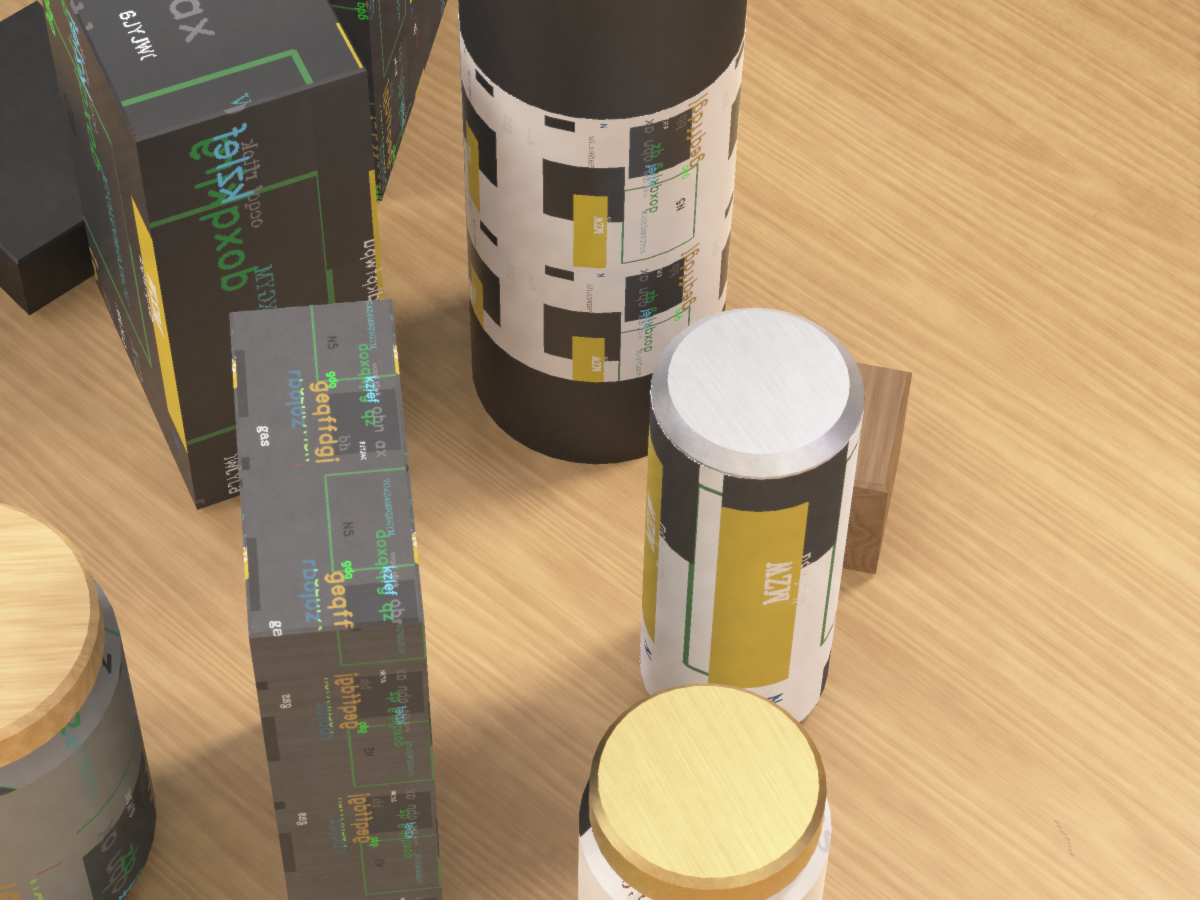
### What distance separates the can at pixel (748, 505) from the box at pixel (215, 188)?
16.3 cm

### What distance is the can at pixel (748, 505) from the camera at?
74.1 cm

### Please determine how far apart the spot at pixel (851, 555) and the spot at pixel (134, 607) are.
20.6 cm

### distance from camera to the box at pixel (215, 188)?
77.9 cm

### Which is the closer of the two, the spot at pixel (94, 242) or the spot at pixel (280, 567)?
the spot at pixel (280, 567)

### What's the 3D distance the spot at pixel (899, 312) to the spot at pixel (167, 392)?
22.9 cm

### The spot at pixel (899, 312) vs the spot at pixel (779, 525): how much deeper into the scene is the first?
18.1 cm

